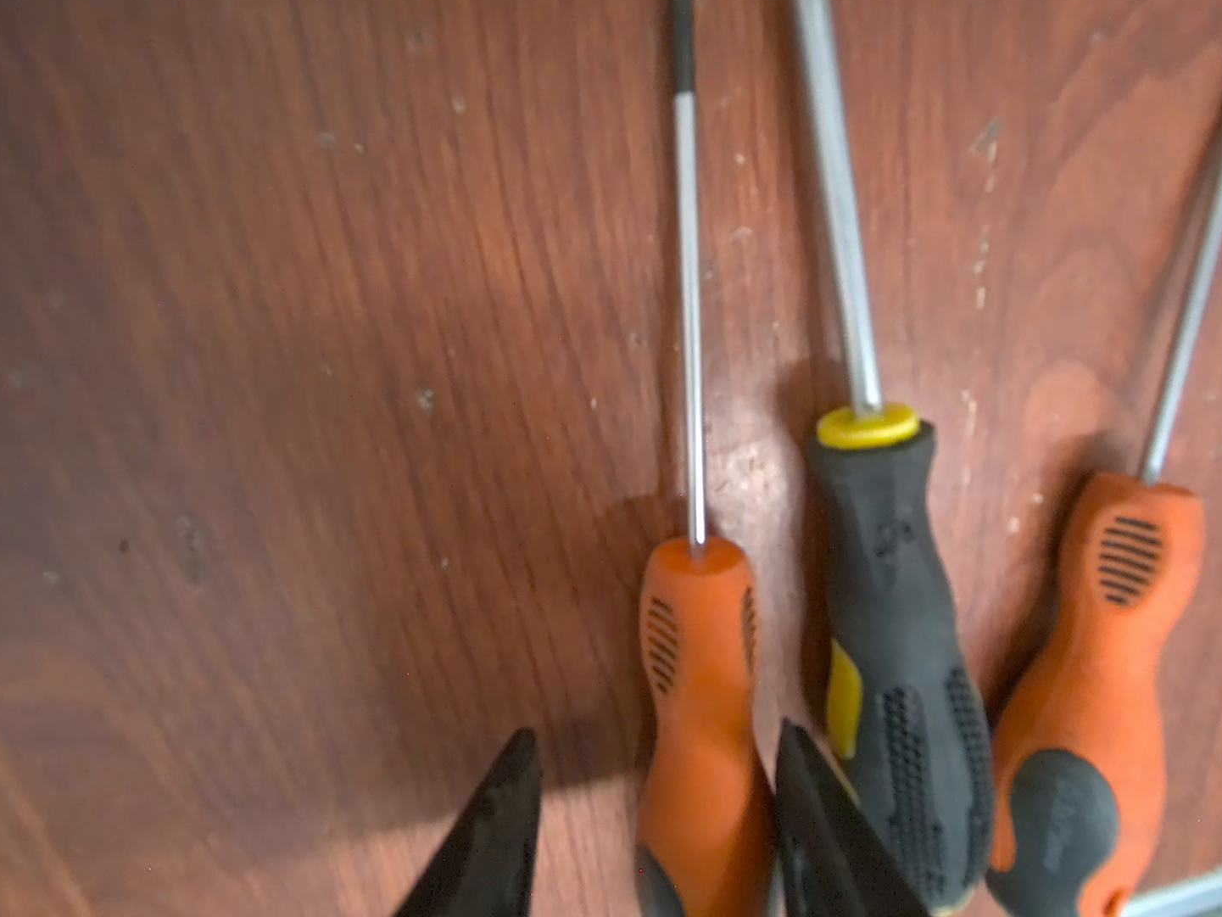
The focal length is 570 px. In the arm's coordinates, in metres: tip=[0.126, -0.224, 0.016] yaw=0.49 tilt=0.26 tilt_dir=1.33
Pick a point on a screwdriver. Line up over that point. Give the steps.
Screwdriver: pixel (1077, 731)
Going straight down, the gripper lands at: (656, 750)
Gap right in the image: about 0.074 m
Gap up in the image: about -0.002 m
Image right, in the arm's axes = (cos(yaw), sin(yaw)) = (cos(0.49), sin(0.49)) = (0.882, 0.471)
Image up, in the arm's axes = (-sin(yaw), cos(yaw)) = (-0.471, 0.882)
Move = gap right * image right + gap up * image up = 0.074 * (0.882, 0.471) + (-0.002) * (-0.471, 0.882) = (0.066, 0.033) m
Target = tip + move = (0.126, -0.224) + (0.066, 0.033) = (0.192, -0.191) m
Distance to move = sqrt(0.066^2 + 0.033^2) = 0.074 m
Lined up before the move (within 0.02 m)? 0.074 >= 0.02, so no
